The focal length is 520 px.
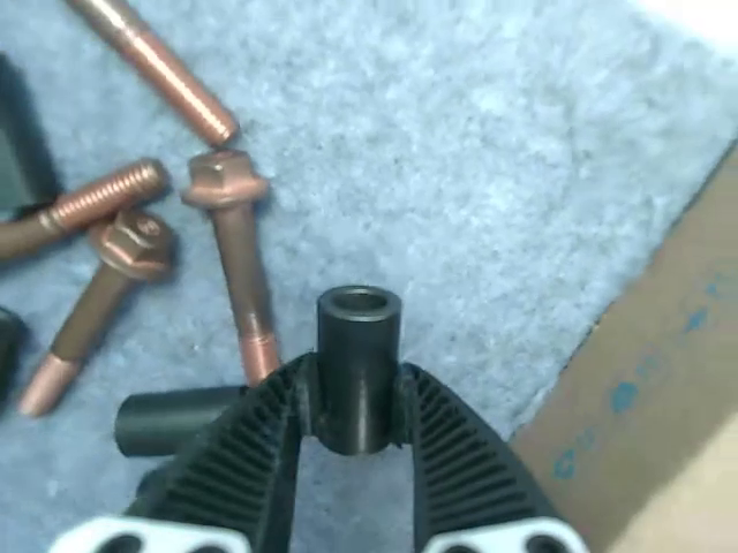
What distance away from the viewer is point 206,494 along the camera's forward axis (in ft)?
0.271

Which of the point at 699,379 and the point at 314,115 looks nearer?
the point at 699,379

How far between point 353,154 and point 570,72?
0.175 ft

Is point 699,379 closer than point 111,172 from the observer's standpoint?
Yes

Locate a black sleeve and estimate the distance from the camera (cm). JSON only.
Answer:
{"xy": [360, 353], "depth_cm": 11.2}

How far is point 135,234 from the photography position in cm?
12.2

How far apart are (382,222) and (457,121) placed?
1.20 inches

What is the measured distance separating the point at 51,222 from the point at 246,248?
0.047 metres

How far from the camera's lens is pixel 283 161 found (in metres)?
0.128

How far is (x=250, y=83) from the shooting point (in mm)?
122

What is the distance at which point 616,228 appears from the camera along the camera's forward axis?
132 millimetres

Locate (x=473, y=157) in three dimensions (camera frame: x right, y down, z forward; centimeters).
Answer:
(2.2, -2.9, 12.6)

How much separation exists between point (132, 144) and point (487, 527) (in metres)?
0.115

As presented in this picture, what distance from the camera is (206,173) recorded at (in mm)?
115

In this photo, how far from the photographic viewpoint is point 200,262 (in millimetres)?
138

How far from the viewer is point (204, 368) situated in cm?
14.9

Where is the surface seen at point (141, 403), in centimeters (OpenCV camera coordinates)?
(-6.6, 3.5, 14.2)
